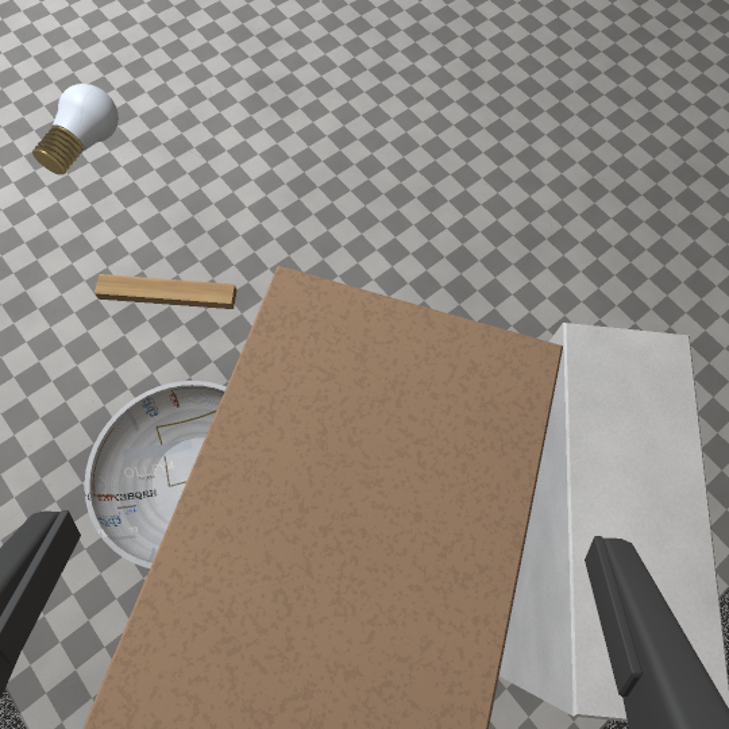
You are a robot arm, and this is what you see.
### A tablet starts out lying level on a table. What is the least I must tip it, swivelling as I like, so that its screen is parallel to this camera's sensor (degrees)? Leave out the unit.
22

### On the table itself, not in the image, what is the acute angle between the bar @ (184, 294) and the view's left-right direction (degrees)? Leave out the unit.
4

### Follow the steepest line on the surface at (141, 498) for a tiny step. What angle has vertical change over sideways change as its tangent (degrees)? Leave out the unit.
31

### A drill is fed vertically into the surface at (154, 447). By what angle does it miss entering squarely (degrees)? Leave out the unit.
31

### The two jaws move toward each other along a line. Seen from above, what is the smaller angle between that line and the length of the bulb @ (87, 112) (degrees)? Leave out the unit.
69

